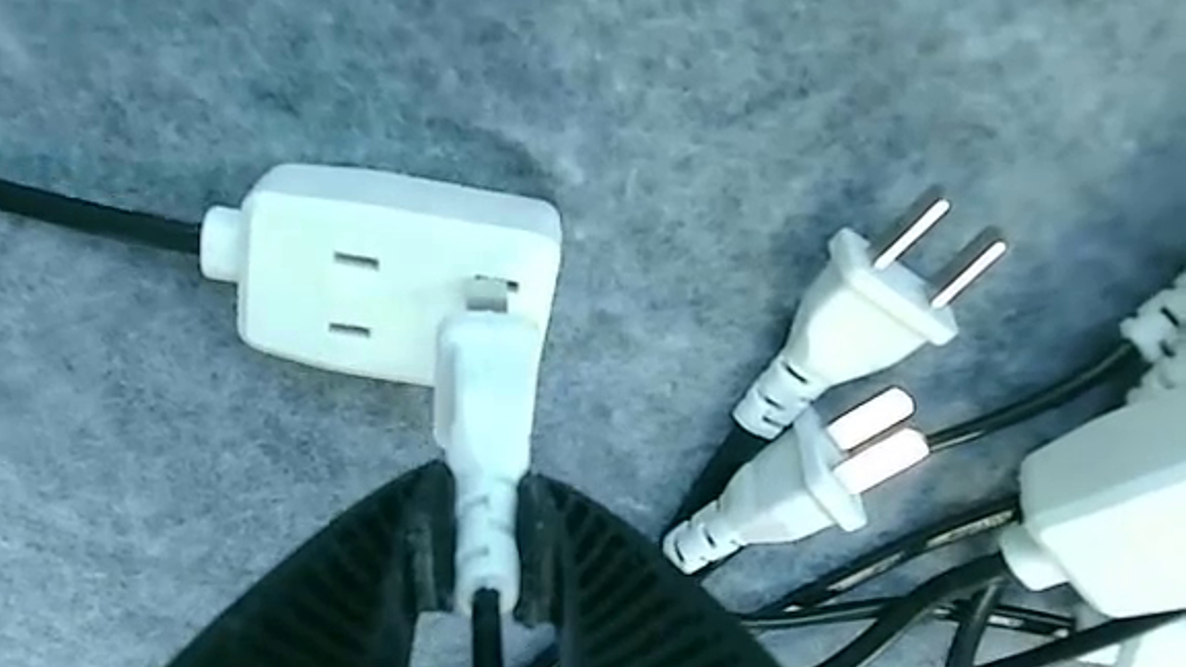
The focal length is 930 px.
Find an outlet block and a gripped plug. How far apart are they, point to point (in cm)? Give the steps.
Outlet block: at (394, 276), depth ≈ 14.1 cm
Gripped plug: at (482, 402), depth ≈ 13.1 cm
Difference across the image ≈ 2.3 cm
Depth difference = 14.1 - 13.1 = 1.0 cm
Straight-line distance = √(difference across the image² + depth difference²) = √(2.3² + 1.0²) = 2.5 cm
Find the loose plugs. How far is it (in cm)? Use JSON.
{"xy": [871, 316], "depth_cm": 15.0}
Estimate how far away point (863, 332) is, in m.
0.152
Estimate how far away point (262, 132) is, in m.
0.150
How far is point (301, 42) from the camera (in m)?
0.144
